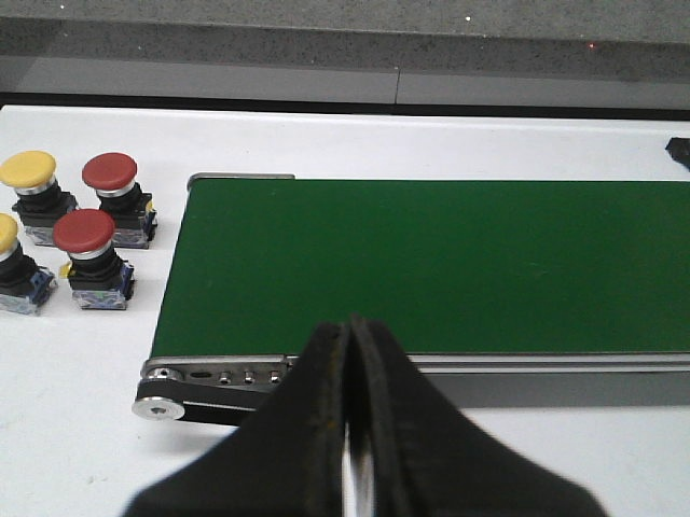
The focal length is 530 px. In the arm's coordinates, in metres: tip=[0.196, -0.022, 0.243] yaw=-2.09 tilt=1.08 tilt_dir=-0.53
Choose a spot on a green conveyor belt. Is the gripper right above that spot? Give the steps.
Green conveyor belt: at (431, 265)
Where the gripper would land: below the image
Gap right in the image: about 0.067 m
Gap up in the image: about 0.167 m
Image right, in the arm's axes = (cos(yaw), sin(yaw)) = (cos(-2.09), sin(-2.09)) = (-0.496, -0.868)
Image up, in the arm's axes = (-sin(yaw), cos(yaw)) = (0.868, -0.496)
Move = gap right * image right + gap up * image up = 0.067 * (-0.496, -0.868) + 0.167 * (0.868, -0.496) = (0.112, -0.141) m
New position = tip + move = (0.196, -0.022) + (0.112, -0.141) = (0.308, -0.163) m
Distance to move = sqrt(0.112^2 + (-0.141)^2) = 0.180 m
Lined up (within 0.02 m)? 0.180 >= 0.02, so no
